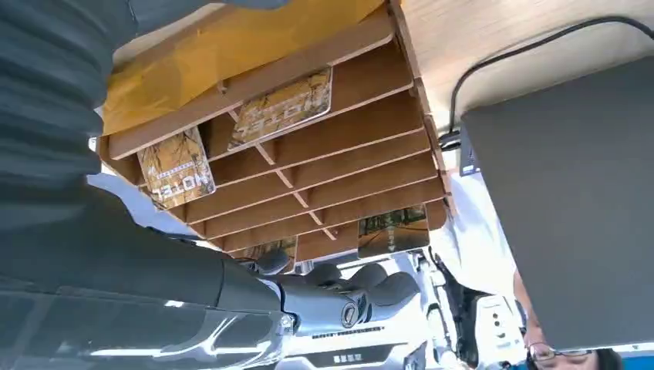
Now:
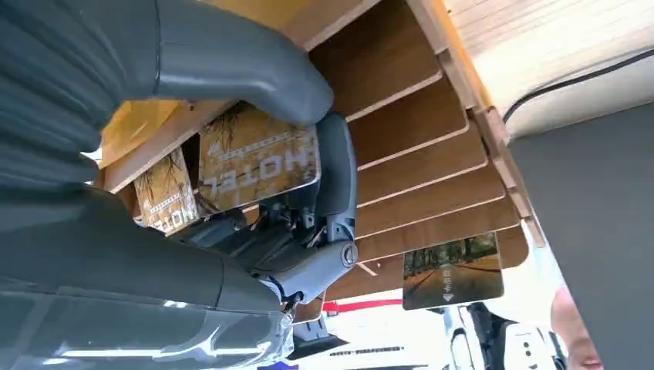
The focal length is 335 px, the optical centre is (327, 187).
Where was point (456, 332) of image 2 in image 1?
[431, 307]
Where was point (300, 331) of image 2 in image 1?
hidden
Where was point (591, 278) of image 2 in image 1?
[526, 231]
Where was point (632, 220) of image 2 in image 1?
[561, 179]
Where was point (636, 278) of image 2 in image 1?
[562, 228]
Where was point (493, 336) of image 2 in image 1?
[466, 309]
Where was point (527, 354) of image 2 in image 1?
[496, 324]
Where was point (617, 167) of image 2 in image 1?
[552, 134]
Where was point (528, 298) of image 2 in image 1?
[493, 269]
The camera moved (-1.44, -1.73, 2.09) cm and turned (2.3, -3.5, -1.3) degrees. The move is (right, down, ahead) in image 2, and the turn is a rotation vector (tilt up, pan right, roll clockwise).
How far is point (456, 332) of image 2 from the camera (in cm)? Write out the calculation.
In image 1: (431, 307)
Lens distortion: small
With the camera's turn undone = (431, 307) rotated by (-2.3, 3.5, 1.3) degrees = (453, 328)
Disparity in y = 328 - 332 = -4 px, too small to triangulate
Estimated depth ≈ 183.3 cm
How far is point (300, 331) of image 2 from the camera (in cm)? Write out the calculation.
In image 1: hidden, so can't triangulate
Estimated depth ≈ 136.8 cm
